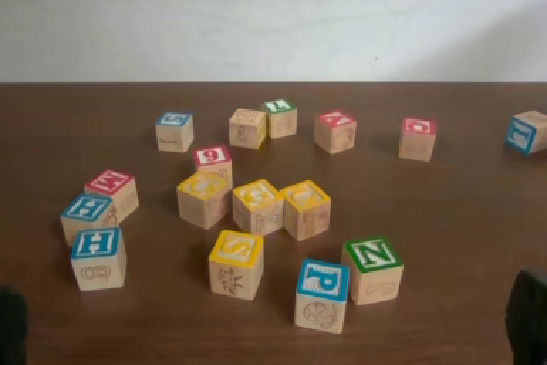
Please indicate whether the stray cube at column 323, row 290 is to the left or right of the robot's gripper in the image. Right
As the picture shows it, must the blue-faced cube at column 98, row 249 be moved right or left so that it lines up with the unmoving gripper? Right
